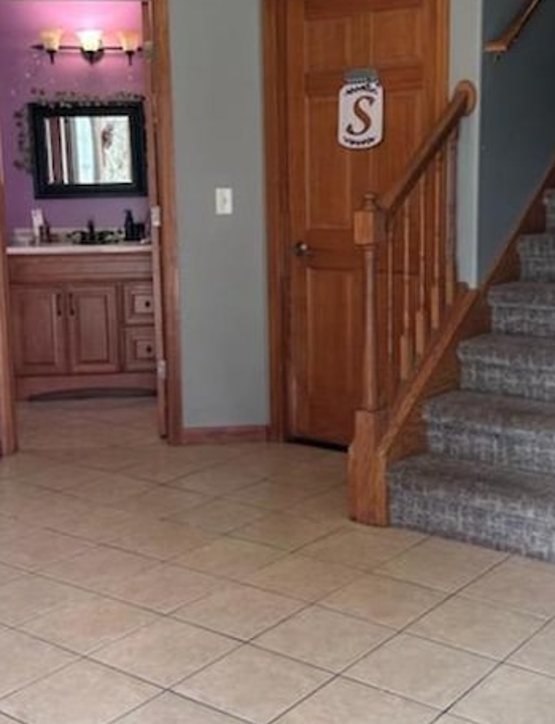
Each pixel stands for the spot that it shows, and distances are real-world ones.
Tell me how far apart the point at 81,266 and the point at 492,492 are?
3090 millimetres

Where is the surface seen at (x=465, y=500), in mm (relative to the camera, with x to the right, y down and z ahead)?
(627, 460, 3334)

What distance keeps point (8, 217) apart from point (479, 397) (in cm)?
356

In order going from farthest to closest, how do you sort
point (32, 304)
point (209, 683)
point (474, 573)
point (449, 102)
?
point (32, 304) → point (449, 102) → point (474, 573) → point (209, 683)

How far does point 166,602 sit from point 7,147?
394cm

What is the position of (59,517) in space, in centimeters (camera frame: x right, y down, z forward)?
(-80, 57, 372)

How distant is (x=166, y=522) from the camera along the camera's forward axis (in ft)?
11.9

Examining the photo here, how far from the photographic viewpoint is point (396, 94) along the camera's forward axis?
4.08 m

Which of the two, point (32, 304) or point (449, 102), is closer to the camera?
point (449, 102)

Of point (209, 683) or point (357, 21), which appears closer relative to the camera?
point (209, 683)

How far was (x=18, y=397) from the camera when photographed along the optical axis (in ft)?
18.8

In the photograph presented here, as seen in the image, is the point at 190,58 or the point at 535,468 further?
the point at 190,58

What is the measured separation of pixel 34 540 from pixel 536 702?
6.07ft

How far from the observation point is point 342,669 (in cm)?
253

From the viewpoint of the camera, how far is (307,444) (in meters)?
4.62

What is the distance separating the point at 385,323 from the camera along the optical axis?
12.4ft

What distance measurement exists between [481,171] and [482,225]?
21cm

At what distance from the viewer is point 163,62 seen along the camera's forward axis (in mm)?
4372

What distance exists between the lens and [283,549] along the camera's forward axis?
3343mm

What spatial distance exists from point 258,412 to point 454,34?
6.25ft

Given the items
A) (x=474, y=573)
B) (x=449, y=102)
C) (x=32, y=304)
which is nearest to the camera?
(x=474, y=573)

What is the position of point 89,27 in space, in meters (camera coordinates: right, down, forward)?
(-1.12, -1.99, 5.93)

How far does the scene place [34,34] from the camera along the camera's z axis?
19.5 ft
